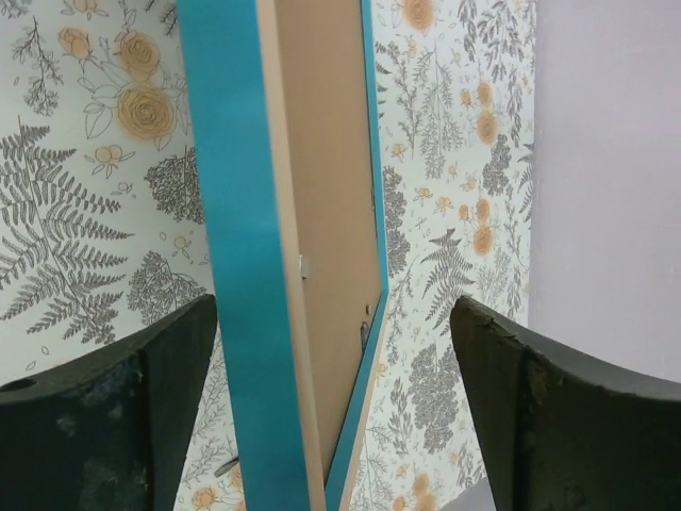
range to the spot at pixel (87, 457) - 7.3 centimeters
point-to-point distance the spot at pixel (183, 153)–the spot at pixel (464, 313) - 26.4 centimeters
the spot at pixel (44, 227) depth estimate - 27.4 centimeters
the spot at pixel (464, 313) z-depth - 13.6 centimeters
